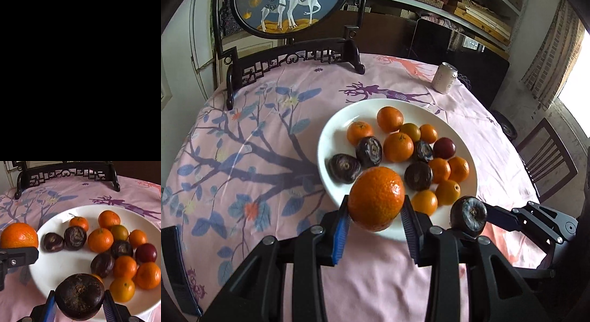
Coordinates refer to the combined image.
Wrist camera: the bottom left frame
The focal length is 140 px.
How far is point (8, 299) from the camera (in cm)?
20.7
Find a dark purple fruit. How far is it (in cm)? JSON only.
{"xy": [79, 296], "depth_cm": 10.7}
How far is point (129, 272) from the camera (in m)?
0.192
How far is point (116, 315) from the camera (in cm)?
8.0
